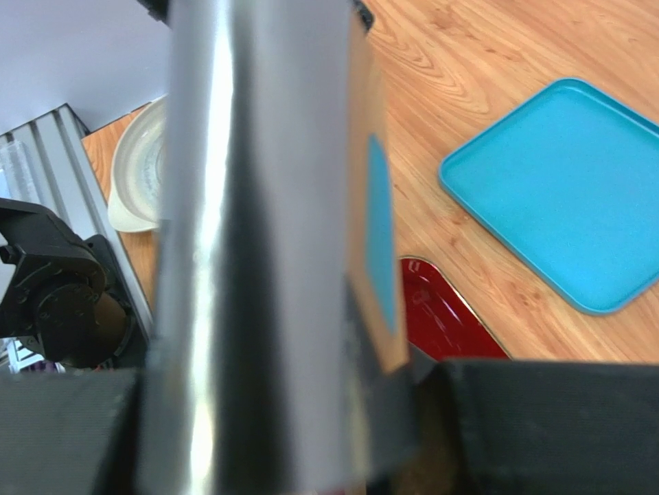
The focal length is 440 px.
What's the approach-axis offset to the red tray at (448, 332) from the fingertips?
About 86 millimeters.
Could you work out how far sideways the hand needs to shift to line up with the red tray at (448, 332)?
109 millimeters right.
